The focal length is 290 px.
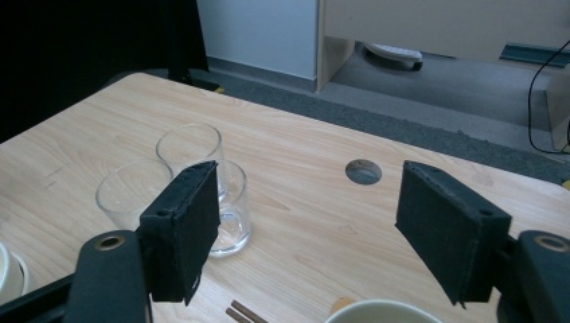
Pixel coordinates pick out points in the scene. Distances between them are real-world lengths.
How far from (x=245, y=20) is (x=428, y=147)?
115.7cm

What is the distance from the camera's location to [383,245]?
1.051 ft

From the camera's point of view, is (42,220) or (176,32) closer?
(42,220)

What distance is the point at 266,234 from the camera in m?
0.337

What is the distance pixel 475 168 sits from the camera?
39.8 centimetres

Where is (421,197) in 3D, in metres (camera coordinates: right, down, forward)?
(0.040, 0.010, 0.084)

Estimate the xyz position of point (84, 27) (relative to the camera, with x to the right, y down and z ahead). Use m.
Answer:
(-0.878, -0.587, 1.271)

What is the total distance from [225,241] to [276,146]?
0.182 meters

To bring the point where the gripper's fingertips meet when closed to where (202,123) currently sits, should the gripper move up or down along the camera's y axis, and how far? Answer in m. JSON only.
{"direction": "up", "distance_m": 0.072}

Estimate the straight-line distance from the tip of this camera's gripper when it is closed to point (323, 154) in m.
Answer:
0.324

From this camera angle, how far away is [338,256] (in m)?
0.313

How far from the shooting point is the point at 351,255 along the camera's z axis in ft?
1.031

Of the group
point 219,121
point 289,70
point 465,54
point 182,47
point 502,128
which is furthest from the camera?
point 289,70

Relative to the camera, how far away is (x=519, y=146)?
1297 mm

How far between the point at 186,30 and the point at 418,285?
161.3 cm

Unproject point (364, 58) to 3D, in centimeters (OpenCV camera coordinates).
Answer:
(54.3, -68.9, 195.3)

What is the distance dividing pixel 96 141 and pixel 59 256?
211 mm

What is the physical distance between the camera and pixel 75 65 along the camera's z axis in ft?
4.233

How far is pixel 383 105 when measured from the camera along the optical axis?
1557 mm

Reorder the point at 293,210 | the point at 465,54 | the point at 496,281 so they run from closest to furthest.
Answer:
the point at 496,281 → the point at 293,210 → the point at 465,54

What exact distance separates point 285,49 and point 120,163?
135.0cm

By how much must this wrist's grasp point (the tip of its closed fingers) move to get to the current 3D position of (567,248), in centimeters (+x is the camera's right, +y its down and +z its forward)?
(4.8, 1.1, -5.4)

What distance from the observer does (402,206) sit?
0.307 ft

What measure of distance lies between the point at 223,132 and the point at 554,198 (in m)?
0.459

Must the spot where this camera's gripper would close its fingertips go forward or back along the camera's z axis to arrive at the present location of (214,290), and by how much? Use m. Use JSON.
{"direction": "forward", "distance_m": 0.180}

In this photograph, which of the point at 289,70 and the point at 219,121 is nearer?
the point at 219,121
